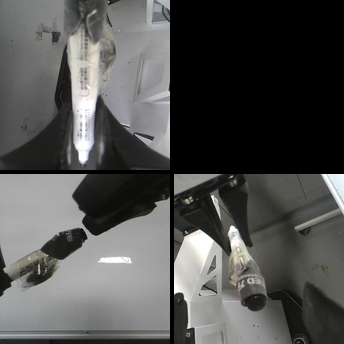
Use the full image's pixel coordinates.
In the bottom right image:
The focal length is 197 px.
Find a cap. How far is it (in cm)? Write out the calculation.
Pixel: (254, 302)
Endpoints: (247, 306), (266, 297)
Size in pixels = √((266 − 247)² + (306 − 297)²) = 21 px
Physical size ≈ 1.4 cm
Distance from the camera = focal length × physical size / size in pixels = 197 × 1.4 / 21 = 13.1 cm
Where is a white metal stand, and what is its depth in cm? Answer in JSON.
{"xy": [207, 276], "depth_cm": 52.3}
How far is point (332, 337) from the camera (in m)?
0.08
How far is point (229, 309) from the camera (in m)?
0.63
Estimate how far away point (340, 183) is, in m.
0.42
